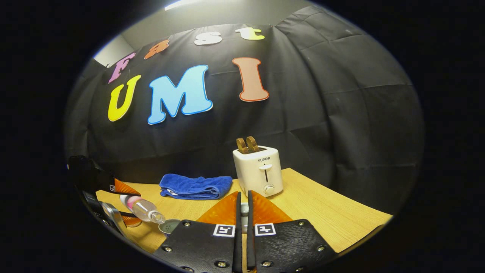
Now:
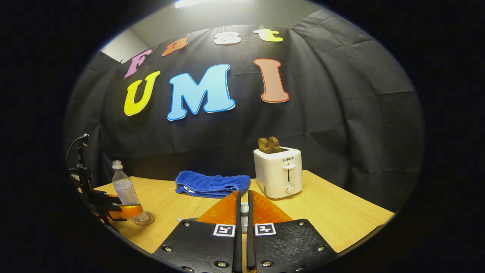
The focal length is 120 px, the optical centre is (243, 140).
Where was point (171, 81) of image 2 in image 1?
[151, 84]
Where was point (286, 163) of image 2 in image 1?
[262, 164]
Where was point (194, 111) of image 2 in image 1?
[173, 114]
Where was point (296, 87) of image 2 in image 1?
[276, 85]
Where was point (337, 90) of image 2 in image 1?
[319, 86]
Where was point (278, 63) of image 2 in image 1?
[257, 62]
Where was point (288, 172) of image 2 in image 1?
[265, 172]
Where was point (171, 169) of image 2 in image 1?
[154, 172]
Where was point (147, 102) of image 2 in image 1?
[129, 107]
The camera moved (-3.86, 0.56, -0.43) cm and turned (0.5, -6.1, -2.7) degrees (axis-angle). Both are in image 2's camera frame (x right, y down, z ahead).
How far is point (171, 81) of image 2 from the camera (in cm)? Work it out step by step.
In image 1: (151, 84)
Lens distortion: too large to triangulate
Estimated depth ≈ 52.7 cm
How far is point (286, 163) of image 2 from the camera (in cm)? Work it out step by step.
In image 1: (262, 164)
Lens distortion: too large to triangulate
Estimated depth ≈ 32.1 cm
